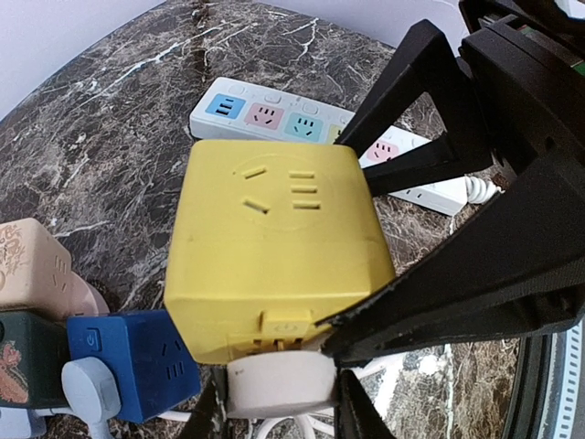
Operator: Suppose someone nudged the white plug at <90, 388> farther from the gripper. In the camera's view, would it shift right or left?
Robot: left
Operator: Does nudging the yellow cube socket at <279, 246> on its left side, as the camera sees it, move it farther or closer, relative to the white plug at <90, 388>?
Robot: farther
